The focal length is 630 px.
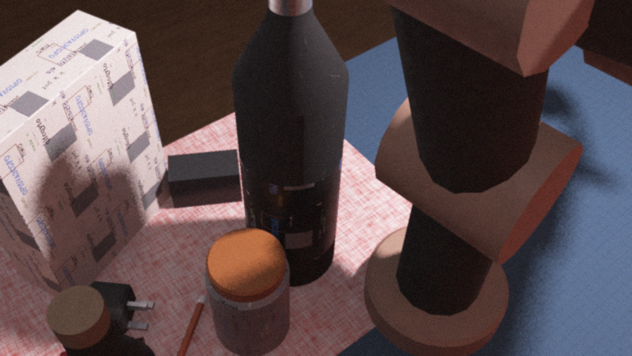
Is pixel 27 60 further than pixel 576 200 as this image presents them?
No

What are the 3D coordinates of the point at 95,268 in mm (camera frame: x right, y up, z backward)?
(-214, -88, -608)

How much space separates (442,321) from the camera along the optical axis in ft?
1.830

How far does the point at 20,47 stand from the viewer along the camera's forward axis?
2124 millimetres

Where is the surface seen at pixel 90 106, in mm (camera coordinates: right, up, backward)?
(-184, 58, -510)

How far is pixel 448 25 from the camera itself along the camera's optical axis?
0.232m

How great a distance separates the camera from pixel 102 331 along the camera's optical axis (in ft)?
1.135

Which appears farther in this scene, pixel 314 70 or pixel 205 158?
pixel 205 158

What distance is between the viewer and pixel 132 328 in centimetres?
57.2

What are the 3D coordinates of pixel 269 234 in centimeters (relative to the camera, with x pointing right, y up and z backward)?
(-3.8, -4.7, -52.0)

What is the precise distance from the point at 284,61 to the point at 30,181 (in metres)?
0.222

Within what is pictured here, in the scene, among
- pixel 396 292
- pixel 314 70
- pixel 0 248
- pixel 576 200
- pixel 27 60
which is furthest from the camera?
pixel 576 200

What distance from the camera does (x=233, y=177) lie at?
65.2 centimetres

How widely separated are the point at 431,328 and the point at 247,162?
0.220 metres

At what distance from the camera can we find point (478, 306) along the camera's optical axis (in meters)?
0.568

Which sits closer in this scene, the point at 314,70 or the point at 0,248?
the point at 314,70

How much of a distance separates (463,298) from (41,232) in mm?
361

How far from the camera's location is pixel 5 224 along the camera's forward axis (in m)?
0.523

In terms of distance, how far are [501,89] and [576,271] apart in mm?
403

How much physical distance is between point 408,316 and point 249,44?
27.9 centimetres

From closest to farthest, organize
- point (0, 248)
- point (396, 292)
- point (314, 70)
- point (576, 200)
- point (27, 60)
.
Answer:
point (314, 70), point (27, 60), point (396, 292), point (0, 248), point (576, 200)

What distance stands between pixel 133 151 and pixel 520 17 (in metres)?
0.457

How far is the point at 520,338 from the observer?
588mm
